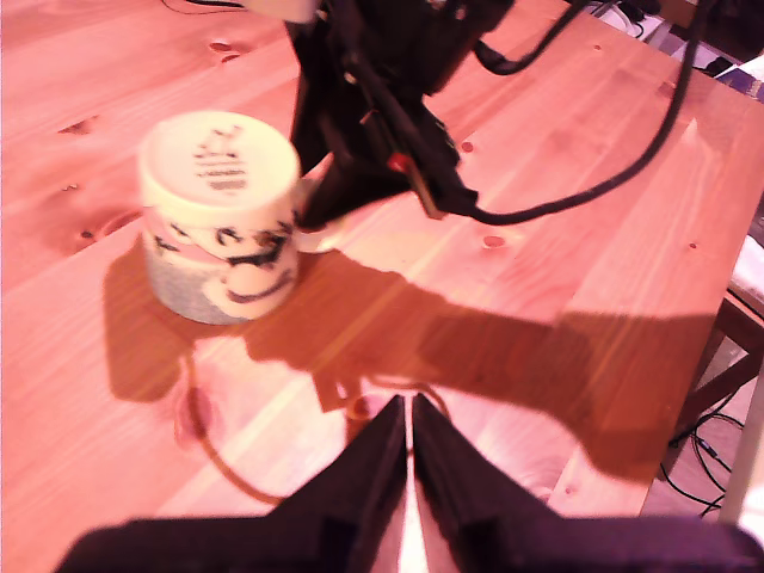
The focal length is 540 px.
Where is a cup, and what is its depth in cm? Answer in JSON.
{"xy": [221, 221], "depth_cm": 24.1}
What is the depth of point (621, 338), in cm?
35.0
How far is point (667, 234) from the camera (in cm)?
42.4
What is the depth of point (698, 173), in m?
0.486
